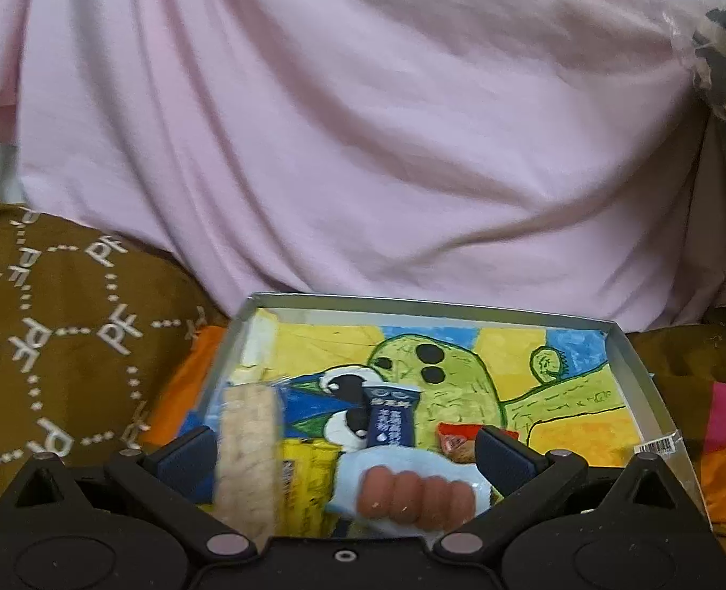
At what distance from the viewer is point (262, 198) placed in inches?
13.03

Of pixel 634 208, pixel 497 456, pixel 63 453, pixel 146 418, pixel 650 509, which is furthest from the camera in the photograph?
pixel 634 208

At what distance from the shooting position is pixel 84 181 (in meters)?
0.318

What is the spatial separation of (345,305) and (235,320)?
9.7 centimetres

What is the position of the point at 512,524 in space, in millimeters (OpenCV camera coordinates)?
(29, 43, 63)

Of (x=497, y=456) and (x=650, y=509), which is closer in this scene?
(x=650, y=509)

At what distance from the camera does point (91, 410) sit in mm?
205

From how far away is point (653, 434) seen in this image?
0.251 m

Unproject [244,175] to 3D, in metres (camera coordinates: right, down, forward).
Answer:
(-0.101, -0.105, 0.325)

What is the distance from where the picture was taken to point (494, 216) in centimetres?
33.4

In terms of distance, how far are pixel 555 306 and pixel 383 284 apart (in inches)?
6.66

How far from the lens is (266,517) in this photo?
0.569 ft

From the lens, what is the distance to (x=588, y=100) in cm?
32.2

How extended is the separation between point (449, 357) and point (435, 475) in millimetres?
147

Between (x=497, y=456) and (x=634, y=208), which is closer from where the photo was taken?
(x=497, y=456)

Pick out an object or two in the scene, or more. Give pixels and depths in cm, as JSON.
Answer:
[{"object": "brown patterned blanket", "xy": [21, 312], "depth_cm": 20.2}, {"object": "pink draped cloth", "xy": [341, 125], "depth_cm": 32.6}, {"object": "dark blue bar wrapper", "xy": [389, 419], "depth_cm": 26.2}, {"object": "pale puffed rice bar", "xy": [248, 462], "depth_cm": 20.2}, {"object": "red-wrapped sweet", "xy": [454, 438], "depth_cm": 26.7}, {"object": "shallow tray", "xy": [652, 395], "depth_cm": 26.7}]

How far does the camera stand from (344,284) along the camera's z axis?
355mm

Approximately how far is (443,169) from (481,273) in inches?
3.92
